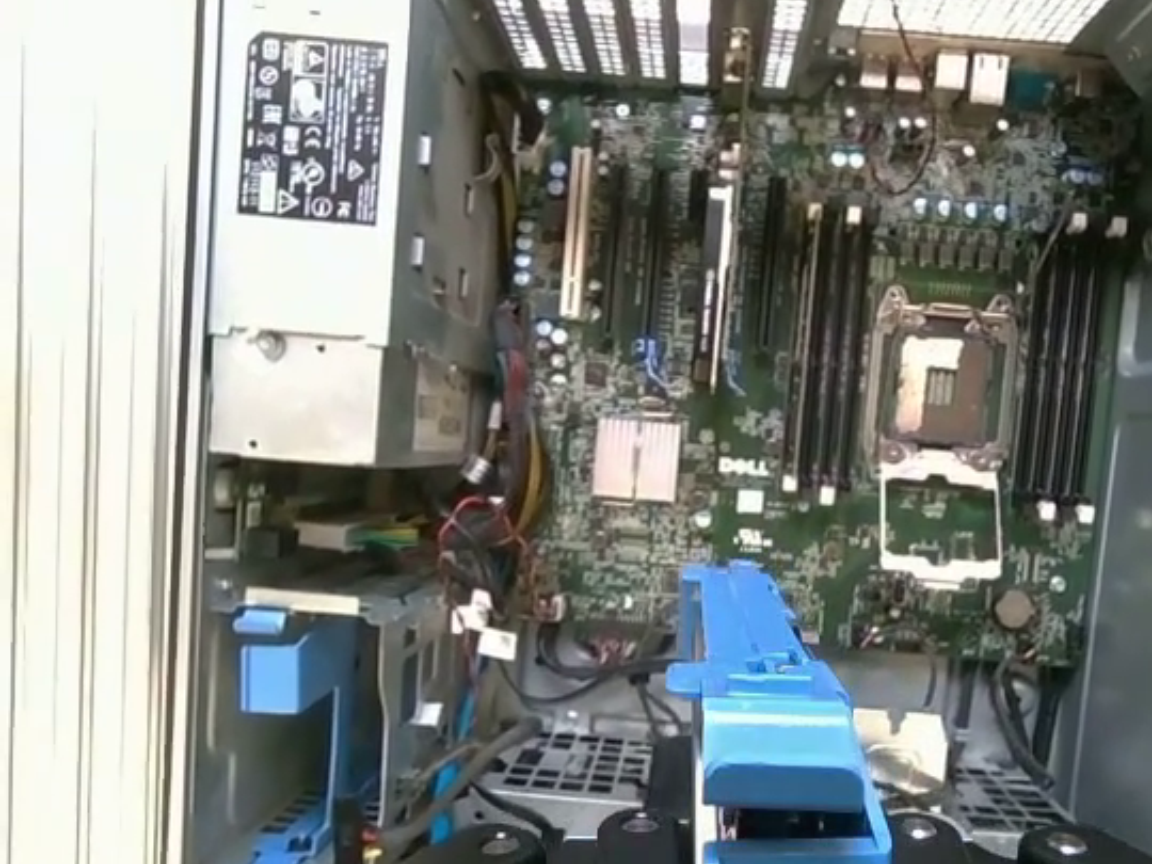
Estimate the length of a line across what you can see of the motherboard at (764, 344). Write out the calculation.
Physical size ≈ 30.8 cm
Edge pixels: (533, 326), (1109, 373)
Apparent size = √((1109 - 533)² + (373 - 326)²) = 578 px
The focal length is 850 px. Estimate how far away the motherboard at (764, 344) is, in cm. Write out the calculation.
Distance from the camera = focal length · physical size / apparent size = 850 · 30.8 / 578 = 45.3 cm
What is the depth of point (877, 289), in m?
0.447
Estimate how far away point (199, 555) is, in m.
0.319
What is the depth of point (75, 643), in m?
0.488
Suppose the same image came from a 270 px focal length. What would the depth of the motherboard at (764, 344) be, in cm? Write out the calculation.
Distance from the camera = focal length · physical size / apparent size = 270 · 30.8 / 578 = 14.4 cm
